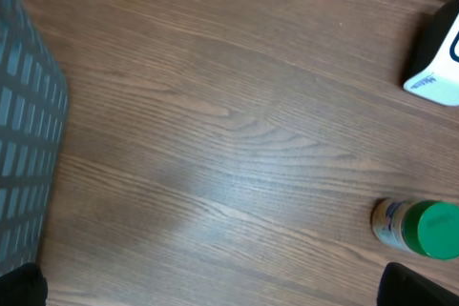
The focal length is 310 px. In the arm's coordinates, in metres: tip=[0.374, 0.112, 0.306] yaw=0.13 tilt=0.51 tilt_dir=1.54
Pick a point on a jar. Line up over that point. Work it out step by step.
Jar: at (423, 227)
Spot straight below the gripper: (174, 209)
Offset right in the picture ≈ 0.275 m
Offset up in the picture ≈ -0.014 m
Picture right, in the arm's axes = (cos(yaw), sin(yaw)) = (cos(0.13), sin(0.13)) = (0.992, 0.130)
Picture up, in the arm's axes = (-sin(yaw), cos(yaw)) = (-0.130, 0.992)
Move = offset right × picture right + offset up × picture up = 0.275 × (0.992, 0.130) + (-0.014) × (-0.130, 0.992) = (0.275, 0.022) m
New position = tip + move = (0.374, 0.112) + (0.275, 0.022) = (0.649, 0.134) m
Distance to move = √(0.275² + 0.022²) = 0.276 m
Lined up to begin with (within 0.02 m)? 0.276 ≥ 0.02, so no
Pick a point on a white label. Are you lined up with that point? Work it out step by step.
White label: at (389, 213)
Spot straight below the gripper: (174, 209)
Offset right in the picture ≈ 0.272 m
Offset up in the picture ≈ -0.002 m
Picture right, in the arm's axes = (cos(yaw), sin(yaw)) = (cos(0.13), sin(0.13)) = (0.992, 0.130)
Picture up, in the arm's axes = (-sin(yaw), cos(yaw)) = (-0.130, 0.992)
Move = offset right × picture right + offset up × picture up = 0.272 × (0.992, 0.130) + (-0.002) × (-0.130, 0.992) = (0.270, 0.033) m
New position = tip + move = (0.374, 0.112) + (0.270, 0.033) = (0.644, 0.145) m
Distance to move = √(0.270² + 0.033²) = 0.272 m
Lined up (within 0.02 m)? 0.272 ≥ 0.02, so no
